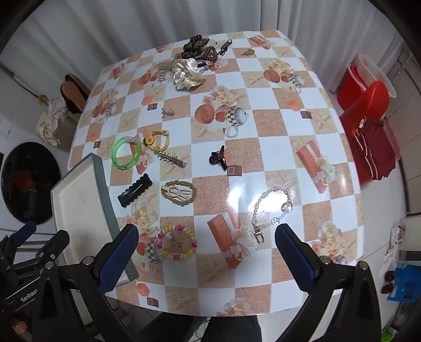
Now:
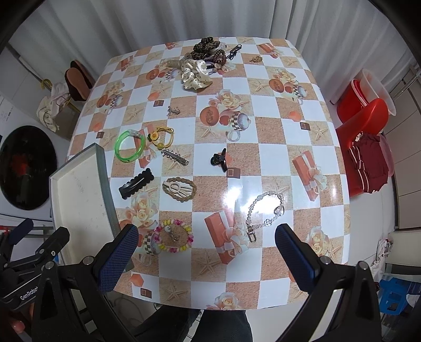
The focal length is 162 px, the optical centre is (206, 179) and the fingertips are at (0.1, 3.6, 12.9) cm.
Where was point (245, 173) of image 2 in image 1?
[247, 170]
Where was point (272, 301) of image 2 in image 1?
[286, 303]
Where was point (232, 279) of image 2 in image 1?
[241, 283]
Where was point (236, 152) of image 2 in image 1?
[236, 149]
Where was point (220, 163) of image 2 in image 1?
[219, 162]
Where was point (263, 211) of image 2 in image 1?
[270, 209]
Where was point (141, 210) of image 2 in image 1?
[142, 217]
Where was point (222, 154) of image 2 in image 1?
[221, 152]
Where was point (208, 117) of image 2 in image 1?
[203, 115]
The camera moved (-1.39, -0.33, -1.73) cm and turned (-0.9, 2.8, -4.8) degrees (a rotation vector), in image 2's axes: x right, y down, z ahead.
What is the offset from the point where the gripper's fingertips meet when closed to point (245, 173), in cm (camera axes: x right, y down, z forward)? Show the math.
Same point in image 1: (247, 170)
Lens distortion: small
Without the rotation = (247, 170) rotated by (0.9, -2.8, 4.8) degrees = (239, 171)
Shift in x = 239 − 245 = -6 px, too small to triangulate
Depth by eye ≈ 29.5 cm
Right of the camera ≈ 7.3 cm
Down from the camera ≈ -1.1 cm
Offset = (right, down, depth) − fingertips = (7.3, -1.1, 29.5) − (0.1, 3.6, 12.9) = (7.2, -4.7, 16.6) cm
Would the fingertips close on that exact spot? no
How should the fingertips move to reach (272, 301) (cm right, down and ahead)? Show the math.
Same point in image 1: (286, 303)
Lens distortion: too large to triangulate
Depth by eye ≈ 22.9 cm
Right of the camera ≈ 12.8 cm
Down from the camera ≈ 23.5 cm
Offset = (right, down, depth) − fingertips = (12.8, 23.5, 22.9) − (0.1, 3.6, 12.9) = (12.7, 19.9, 10.0) cm
Would the fingertips close on that exact spot? no
